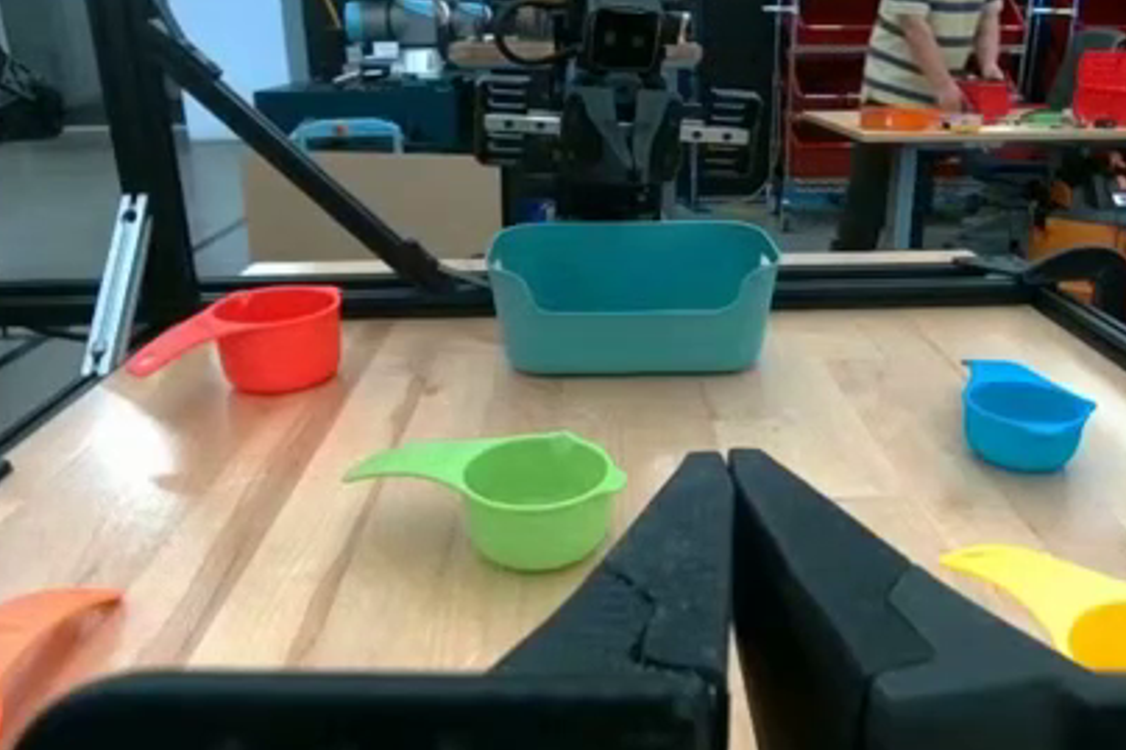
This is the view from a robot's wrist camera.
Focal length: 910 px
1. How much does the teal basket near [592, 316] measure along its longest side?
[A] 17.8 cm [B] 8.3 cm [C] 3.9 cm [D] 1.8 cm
A
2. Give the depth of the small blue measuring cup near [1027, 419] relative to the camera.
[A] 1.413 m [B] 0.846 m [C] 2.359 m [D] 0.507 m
D
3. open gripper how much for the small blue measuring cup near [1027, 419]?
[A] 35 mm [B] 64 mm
B
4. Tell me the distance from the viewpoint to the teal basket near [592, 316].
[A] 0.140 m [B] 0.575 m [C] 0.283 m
B
